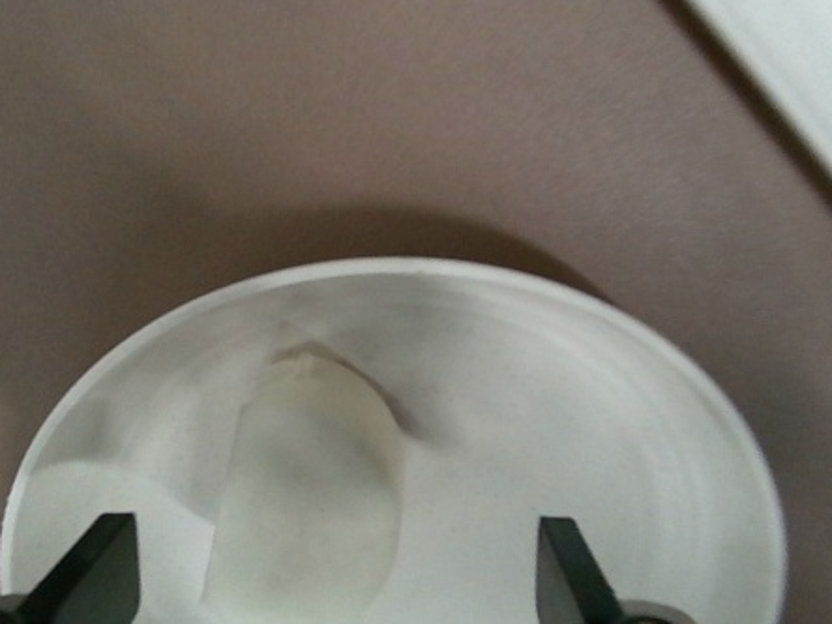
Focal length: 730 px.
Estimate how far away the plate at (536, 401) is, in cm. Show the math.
True size ≈ 18.5 cm
Edge pixels: (12, 494), (774, 494)
Size in the image = 774 − 12 = 762 px
Depth = focal length × true size / size in the image = 730 × 18.5 / 762 = 17.7 cm
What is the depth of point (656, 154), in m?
0.170
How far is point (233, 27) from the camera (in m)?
0.159
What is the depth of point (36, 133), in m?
0.167
